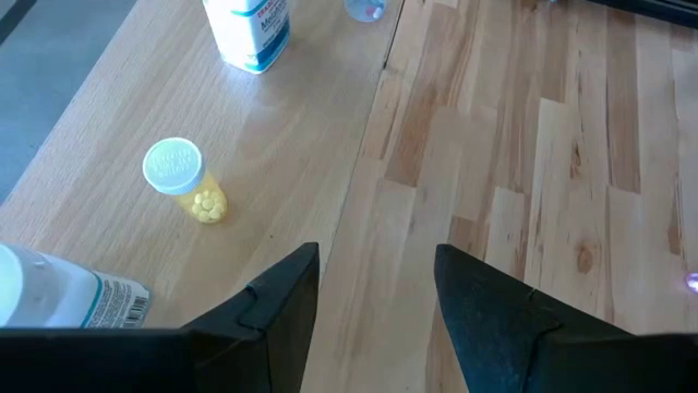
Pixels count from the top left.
If a tag for the gripper must sit beside it facing the large white bottle at <252, 27>, should it go on the gripper's right or left side?
1. right
2. left
2. left
If a scanner read this picture from top to bottom, which of the large white bottle at <252, 27> or the yellow bottle at <180, 180> would get scanned first?
1. the large white bottle
2. the yellow bottle
1. the large white bottle
